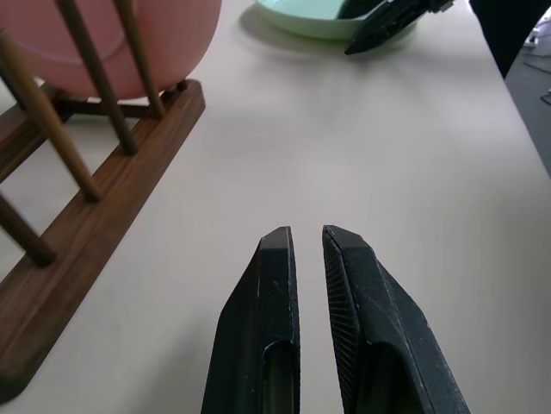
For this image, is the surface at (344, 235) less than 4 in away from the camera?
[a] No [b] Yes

b

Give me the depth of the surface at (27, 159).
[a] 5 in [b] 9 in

b

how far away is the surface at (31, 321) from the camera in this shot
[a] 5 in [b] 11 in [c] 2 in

a

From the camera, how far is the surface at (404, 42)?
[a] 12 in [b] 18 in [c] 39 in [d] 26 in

a

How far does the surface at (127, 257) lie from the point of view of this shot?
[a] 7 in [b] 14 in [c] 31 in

a

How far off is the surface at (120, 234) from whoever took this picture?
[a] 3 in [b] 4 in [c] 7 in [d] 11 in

c

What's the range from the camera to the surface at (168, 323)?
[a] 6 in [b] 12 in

a

